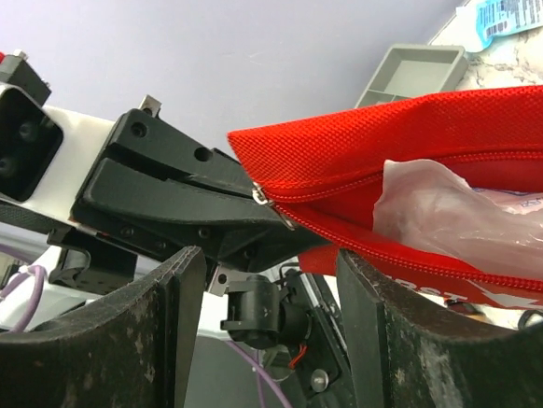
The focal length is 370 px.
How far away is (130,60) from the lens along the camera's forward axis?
53.1 cm

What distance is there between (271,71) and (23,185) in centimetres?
49.5

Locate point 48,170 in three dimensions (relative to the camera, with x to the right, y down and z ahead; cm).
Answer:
(-10.6, -1.6, 17.6)

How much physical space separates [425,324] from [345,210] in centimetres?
7.3

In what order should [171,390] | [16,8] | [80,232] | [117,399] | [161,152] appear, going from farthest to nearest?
[16,8] > [80,232] > [161,152] > [171,390] > [117,399]

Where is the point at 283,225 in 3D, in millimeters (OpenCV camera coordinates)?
(5, 10, 168)

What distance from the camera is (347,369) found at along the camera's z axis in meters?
0.49

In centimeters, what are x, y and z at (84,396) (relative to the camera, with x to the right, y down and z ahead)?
(-3.1, 3.2, 6.1)

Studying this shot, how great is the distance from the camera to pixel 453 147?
0.11 meters

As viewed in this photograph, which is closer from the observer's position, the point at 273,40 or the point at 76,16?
the point at 76,16

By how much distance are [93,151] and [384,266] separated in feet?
0.48

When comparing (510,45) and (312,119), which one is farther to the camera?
(510,45)

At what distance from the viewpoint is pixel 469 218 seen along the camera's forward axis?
0.12m

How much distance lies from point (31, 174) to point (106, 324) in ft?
0.42

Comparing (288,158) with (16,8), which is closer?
(288,158)

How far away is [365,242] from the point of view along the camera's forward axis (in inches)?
5.20

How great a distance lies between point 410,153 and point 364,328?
57mm

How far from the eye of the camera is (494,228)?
0.12m

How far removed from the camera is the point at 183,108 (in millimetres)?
599

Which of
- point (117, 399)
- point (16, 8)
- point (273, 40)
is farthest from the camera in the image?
point (273, 40)

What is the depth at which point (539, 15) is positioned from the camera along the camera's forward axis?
0.45 meters

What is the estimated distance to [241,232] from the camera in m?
0.19

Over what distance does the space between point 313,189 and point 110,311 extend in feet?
0.23
